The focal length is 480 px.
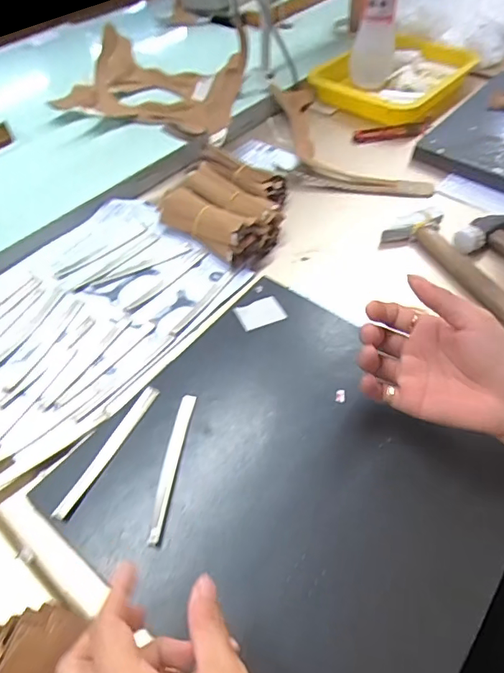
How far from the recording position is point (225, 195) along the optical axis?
56.8cm

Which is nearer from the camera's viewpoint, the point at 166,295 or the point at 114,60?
the point at 166,295

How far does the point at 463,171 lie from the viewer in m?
0.637

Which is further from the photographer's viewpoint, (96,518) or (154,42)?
(154,42)

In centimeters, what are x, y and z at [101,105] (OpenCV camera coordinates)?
(-22.6, -34.7, 71.6)

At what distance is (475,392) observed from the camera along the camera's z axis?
0.338m

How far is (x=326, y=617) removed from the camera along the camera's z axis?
0.311 metres

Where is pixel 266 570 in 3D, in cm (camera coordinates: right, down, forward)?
(1.0, 16.0, 32.8)

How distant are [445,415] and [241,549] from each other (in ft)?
0.576

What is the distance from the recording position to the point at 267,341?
45.3 centimetres

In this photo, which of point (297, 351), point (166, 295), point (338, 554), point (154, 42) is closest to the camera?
point (338, 554)

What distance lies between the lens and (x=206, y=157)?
619 millimetres

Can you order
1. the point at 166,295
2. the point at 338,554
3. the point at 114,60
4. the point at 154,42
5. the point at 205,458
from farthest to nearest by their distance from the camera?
the point at 154,42
the point at 114,60
the point at 166,295
the point at 205,458
the point at 338,554

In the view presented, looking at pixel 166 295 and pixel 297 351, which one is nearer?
pixel 297 351

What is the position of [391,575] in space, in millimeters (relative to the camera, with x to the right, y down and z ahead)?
(95, 163, 326)

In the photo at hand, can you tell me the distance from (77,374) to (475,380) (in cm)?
34.4

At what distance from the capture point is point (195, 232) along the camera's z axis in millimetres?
553

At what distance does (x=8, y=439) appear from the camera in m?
0.414

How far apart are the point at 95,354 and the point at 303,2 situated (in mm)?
930

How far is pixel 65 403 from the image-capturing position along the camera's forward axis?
1.426ft

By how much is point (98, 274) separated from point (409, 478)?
0.380m

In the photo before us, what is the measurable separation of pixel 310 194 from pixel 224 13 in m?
0.535

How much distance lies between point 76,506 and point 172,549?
82 millimetres
